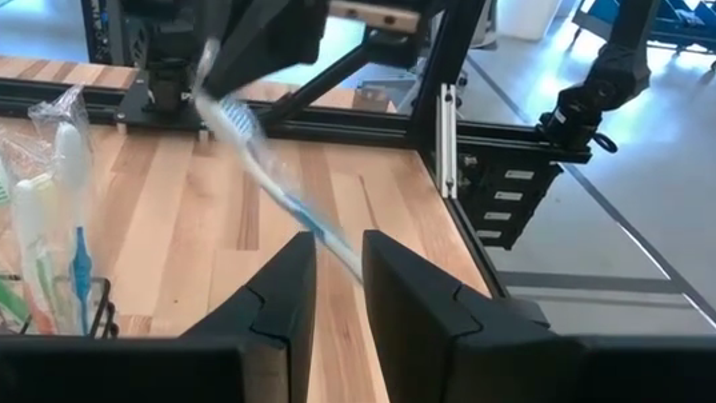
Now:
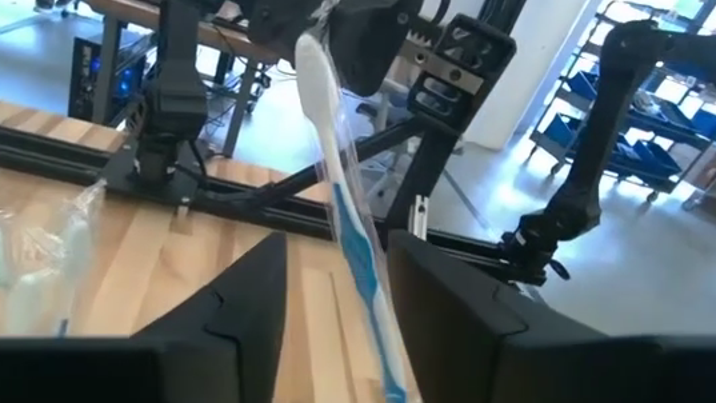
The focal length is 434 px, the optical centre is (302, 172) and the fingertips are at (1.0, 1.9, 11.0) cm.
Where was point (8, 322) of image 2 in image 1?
[16, 227]
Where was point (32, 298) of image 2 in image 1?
[34, 202]
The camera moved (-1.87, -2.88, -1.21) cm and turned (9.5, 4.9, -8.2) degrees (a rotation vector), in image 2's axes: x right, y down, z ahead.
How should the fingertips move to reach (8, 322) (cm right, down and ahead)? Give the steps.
Same point in image 1: (16, 227)
Lens distortion: small
Corrected for the turn = (16, 227) rotated by (-9.5, -4.9, 8.2) degrees = (-61, 259)
Shift in x = -61 - 8 = -69 px
Pixels from centre = -61 - 302 = -363 px
Depth = (focal length * move right - pixels from centre * move ahead) / shift = (434 * (-1.87) - (-363) * (-1.21)) / (-69) = (-811.58 - 439.23) / (-69) = -1250.81 / (-69) = 18.1 cm
Right of the camera ≈ -12.5 cm
Down from the camera ≈ 6.4 cm
From the fingertips = (right, down, depth) - fingertips = (-12.5, 6.4, 18.1) - (1.0, 1.9, 11.0) = (-13.5, 4.5, 7.1) cm
Between the fingers? no
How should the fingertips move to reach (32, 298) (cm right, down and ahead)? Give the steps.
Same point in image 1: (34, 202)
Lens distortion: small
Corrected for the turn = (34, 202) rotated by (-9.5, -4.9, 8.2) degrees = (-33, 235)
Shift in x = -33 - 32 = -65 px
Pixels from centre = -33 - 302 = -335 px
Depth = (focal length * move right - pixels from centre * move ahead) / shift = (434 * (-1.87) - (-335) * (-1.21)) / (-65) = (-811.58 - 405.35) / (-65) = -1216.93 / (-65) = 18.7 cm
Right of the camera ≈ -11.8 cm
Down from the camera ≈ 5.5 cm
From the fingertips = (right, down, depth) - fingertips = (-11.8, 5.5, 18.7) - (1.0, 1.9, 11.0) = (-12.8, 3.6, 7.7) cm
Between the fingers? no
